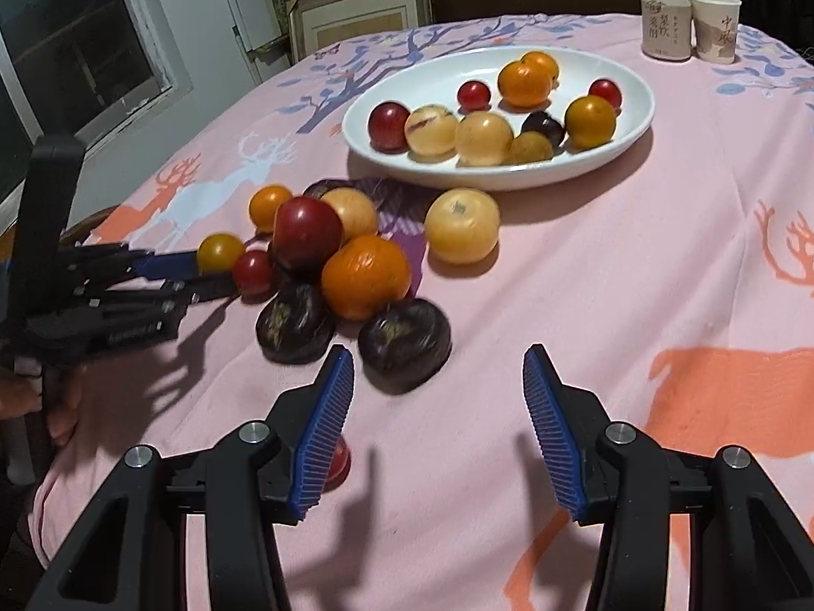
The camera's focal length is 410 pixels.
If the aim is to nudge the paper cup so it ends up further from the dark fruit at pixel 403,343, should the gripper contact the paper cup on its right or left side from the camera's perspective?

left

A tool is carried from the paper cup straight over to the dark fruit at pixel 403,343. Does it head left or right in the picture?

left

Rejecting the object shown lower in the frame, which of the paper cup or the dark fruit at pixel 403,343 would be chosen?

the paper cup

Turn the image a quarter turn anticlockwise: which of the dark fruit at pixel 403,343 or the paper cup is then nearer the right-hand edge?

the dark fruit

